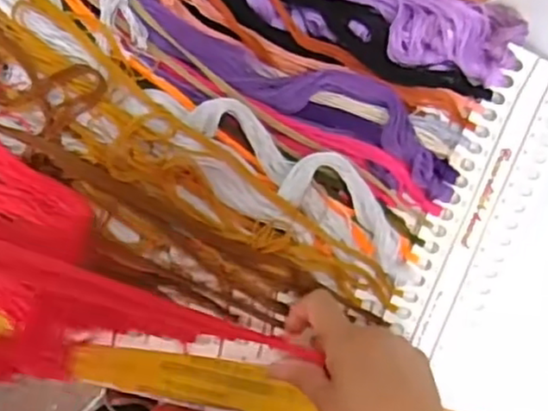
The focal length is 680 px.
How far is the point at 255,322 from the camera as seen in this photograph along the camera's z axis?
52.7 cm

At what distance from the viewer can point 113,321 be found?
0.523 meters

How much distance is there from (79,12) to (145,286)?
20.2cm

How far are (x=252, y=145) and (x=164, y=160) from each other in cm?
6.3

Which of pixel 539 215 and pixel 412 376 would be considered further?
pixel 539 215

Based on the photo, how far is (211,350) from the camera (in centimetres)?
52.4

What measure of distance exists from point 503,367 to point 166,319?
10.23 inches

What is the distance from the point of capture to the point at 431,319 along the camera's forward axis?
52.0cm

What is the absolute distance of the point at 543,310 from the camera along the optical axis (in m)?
0.517

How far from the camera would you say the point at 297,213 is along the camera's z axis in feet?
1.637

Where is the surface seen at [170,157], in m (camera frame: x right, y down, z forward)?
(-0.072, -0.034, 0.481)

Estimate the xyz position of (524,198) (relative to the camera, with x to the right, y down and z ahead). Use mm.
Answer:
(192, -6, 515)

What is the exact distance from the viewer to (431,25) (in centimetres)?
48.9

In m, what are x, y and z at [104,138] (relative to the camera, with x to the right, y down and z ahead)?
(-0.117, -0.047, 0.478)

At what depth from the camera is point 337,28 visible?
1.604ft

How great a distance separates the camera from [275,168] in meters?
0.492

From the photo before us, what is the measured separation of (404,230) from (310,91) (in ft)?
0.415

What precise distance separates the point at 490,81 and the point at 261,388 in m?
0.288

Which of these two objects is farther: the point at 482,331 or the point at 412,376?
the point at 482,331

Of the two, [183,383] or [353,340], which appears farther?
[183,383]

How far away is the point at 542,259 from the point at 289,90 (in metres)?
0.232
